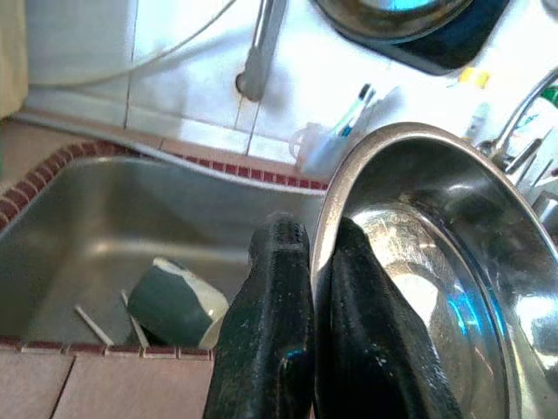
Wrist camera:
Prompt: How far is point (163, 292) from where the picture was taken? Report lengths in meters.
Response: Approximately 0.387 m.

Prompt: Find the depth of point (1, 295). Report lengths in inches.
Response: Looks like 10.3 in.

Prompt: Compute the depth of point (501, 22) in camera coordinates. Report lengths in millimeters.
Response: 562 mm, roughly.

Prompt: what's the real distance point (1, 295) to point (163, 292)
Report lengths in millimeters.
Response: Best guess: 151 mm.

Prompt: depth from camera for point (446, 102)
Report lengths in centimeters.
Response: It's roughly 53.1 cm from the lens.

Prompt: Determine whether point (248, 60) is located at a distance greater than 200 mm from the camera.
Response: yes

